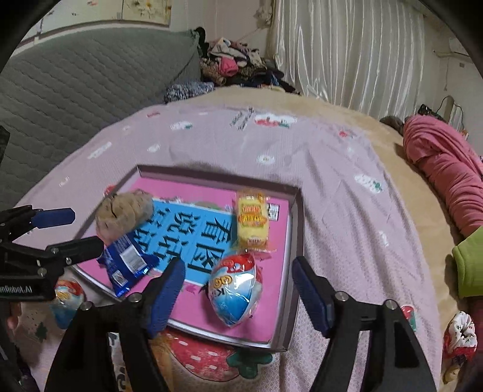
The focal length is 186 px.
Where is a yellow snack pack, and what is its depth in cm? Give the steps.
Pixel: (252, 224)
Endpoints: (236, 220), (268, 219)
Apparent span = √((268 − 236)² + (220 − 219)²) = 32 px
True span ≈ 4.0 cm
Depth = focal length × true span / apparent span = 186 × 4.0 / 32 = 23.2 cm
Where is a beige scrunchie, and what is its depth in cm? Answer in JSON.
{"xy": [123, 213], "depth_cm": 22.0}
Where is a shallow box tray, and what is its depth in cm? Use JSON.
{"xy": [297, 241], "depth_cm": 22.3}
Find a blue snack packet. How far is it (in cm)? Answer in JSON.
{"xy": [129, 263], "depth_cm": 18.0}
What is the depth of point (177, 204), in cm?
28.4
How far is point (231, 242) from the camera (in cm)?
23.9
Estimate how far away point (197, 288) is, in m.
0.193
